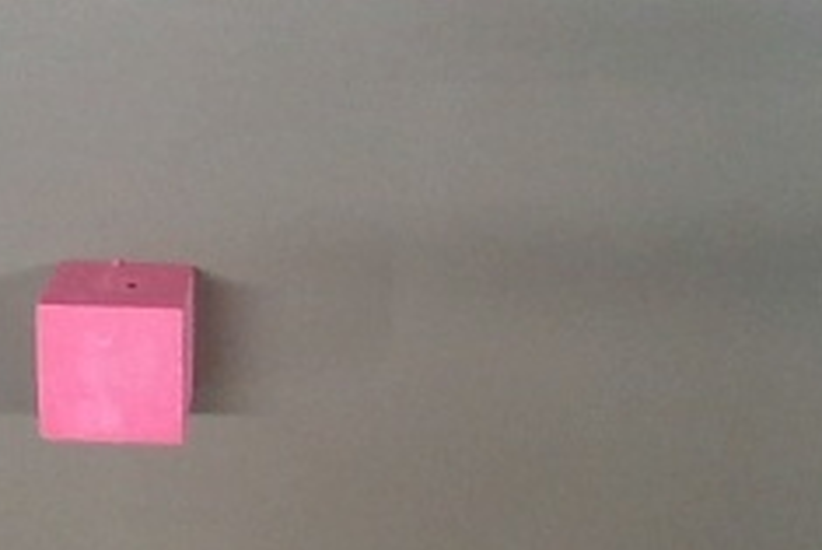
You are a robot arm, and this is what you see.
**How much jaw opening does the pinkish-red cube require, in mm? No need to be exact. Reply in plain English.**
The real-world width of the pinkish-red cube is close to 64 mm.

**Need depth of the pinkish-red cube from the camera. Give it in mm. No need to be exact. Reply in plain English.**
From the viewpoint of this photo, the pinkish-red cube is 550 mm away.

